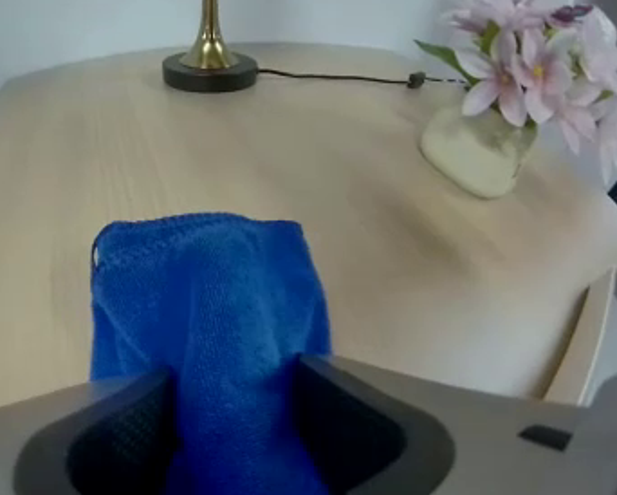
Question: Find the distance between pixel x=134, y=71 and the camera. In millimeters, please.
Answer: Approx. 300mm.

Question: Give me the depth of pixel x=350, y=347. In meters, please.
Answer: Approx. 0.131m.

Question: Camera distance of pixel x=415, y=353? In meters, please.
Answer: Approx. 0.139m.

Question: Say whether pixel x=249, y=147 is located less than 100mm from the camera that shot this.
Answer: No.

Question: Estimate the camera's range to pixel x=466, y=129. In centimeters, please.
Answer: Approx. 23.2cm.

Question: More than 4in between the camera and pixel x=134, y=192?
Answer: Yes.

